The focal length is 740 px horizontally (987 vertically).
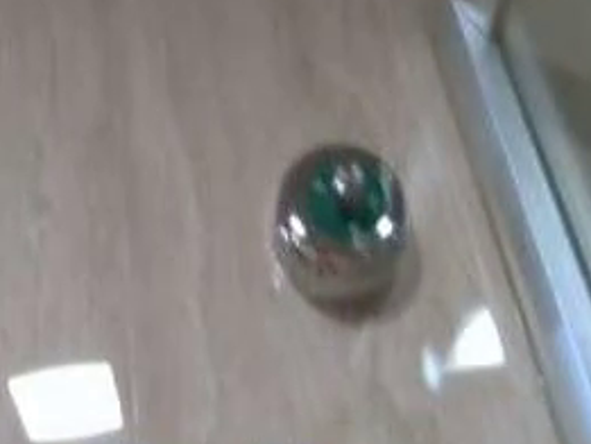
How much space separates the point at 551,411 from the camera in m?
0.479

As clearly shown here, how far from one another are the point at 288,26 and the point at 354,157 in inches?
5.60

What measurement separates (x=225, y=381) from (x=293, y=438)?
2.01 inches

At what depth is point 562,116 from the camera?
542mm

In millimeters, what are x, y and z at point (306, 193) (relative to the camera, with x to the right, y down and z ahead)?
(5, -14, 499)

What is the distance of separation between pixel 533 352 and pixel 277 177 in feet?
0.624

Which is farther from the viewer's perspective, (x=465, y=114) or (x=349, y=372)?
(x=465, y=114)

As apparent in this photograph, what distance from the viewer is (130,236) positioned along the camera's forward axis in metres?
0.511

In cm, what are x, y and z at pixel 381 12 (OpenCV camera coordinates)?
(6.5, -12.5, 62.9)

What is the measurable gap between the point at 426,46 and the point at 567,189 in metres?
0.145

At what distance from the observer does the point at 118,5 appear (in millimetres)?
613

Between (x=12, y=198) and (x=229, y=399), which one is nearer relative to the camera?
(x=229, y=399)

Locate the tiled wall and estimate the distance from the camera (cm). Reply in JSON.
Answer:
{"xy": [112, 202], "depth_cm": 52.2}

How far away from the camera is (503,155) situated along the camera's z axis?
54.0 cm

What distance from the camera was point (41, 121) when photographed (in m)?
0.551

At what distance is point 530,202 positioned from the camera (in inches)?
20.68

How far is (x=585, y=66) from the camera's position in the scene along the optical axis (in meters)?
0.527
